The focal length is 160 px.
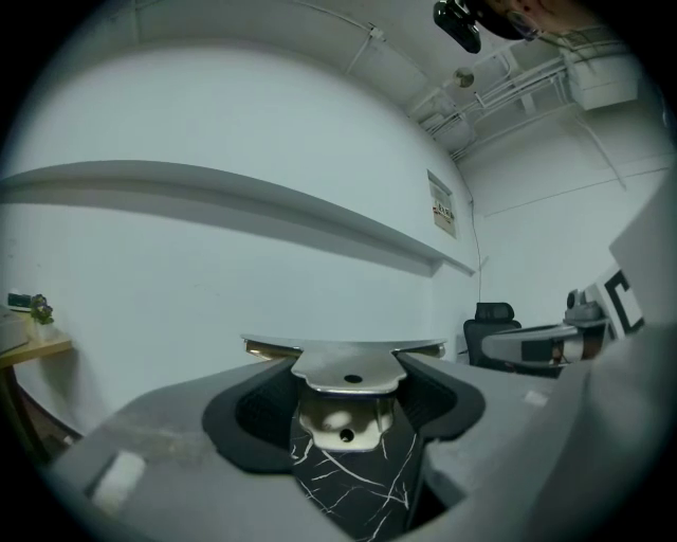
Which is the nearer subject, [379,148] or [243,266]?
[243,266]

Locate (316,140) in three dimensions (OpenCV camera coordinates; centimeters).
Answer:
(-11.1, -62.4, 61.7)

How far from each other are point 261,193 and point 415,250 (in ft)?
3.107

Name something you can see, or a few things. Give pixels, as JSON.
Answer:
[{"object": "bracket", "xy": [347, 373]}]

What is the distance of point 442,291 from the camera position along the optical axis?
1.069 meters

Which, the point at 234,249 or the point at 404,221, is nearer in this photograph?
the point at 234,249

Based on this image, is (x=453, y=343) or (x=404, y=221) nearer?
(x=404, y=221)

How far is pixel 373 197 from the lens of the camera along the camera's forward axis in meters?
0.735

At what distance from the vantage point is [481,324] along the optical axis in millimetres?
923

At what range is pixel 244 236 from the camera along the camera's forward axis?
59.3cm

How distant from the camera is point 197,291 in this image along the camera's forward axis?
48.8 centimetres

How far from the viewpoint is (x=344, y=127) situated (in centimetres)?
71.0

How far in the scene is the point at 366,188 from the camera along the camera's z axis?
719 mm

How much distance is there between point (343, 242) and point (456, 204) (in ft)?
4.262

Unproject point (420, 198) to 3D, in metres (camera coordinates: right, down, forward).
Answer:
(0.534, -0.502, 0.948)

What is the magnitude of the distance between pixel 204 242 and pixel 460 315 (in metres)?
1.779

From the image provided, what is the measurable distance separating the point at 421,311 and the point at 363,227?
2.427ft

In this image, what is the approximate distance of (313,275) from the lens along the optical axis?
2.357 ft
